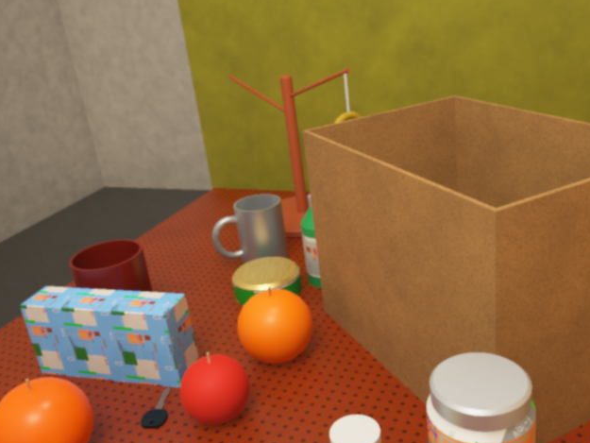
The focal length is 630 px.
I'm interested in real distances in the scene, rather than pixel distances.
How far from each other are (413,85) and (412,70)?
0.024m

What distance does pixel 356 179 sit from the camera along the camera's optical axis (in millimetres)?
580

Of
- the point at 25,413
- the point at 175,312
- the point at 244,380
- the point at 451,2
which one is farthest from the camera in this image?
the point at 451,2

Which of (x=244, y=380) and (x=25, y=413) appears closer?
(x=25, y=413)

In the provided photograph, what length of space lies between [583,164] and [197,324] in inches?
18.12

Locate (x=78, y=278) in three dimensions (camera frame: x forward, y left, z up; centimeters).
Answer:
(70.5, 23.8, -6.3)

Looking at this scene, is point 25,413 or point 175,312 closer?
point 25,413

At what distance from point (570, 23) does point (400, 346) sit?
559 millimetres

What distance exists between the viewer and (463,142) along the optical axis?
2.411 feet

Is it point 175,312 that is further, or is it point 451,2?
point 451,2

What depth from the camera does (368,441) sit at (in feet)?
1.196

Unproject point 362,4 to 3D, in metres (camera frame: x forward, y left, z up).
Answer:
(0.977, -0.104, 0.338)

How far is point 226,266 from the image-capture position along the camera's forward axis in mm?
895

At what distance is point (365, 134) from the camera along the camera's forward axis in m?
0.694

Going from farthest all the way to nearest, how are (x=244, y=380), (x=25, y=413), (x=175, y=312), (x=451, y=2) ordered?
(x=451, y=2)
(x=175, y=312)
(x=244, y=380)
(x=25, y=413)

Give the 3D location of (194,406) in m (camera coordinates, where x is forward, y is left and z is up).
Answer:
(0.559, 0.088, -0.163)

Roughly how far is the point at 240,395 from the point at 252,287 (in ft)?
0.668

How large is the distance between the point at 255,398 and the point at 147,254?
0.420m

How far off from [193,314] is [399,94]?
19.22 inches

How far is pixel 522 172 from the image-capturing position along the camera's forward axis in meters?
0.657

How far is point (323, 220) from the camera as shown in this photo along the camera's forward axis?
67.8 centimetres

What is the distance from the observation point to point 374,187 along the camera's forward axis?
552mm

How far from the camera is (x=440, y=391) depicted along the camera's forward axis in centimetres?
35.7
